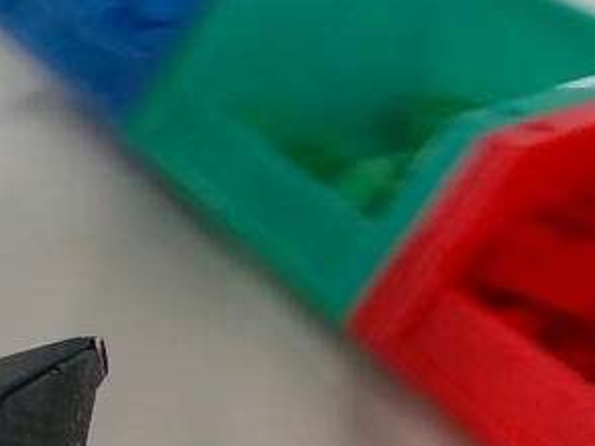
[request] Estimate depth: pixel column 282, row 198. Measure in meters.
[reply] 0.253 meters.
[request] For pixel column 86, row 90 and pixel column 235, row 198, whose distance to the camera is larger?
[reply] Pixel column 86, row 90.
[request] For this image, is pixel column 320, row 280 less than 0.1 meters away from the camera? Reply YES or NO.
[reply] NO.
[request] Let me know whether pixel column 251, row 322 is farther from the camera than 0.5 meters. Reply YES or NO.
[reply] NO.
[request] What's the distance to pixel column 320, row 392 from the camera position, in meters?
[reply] 0.228 meters.
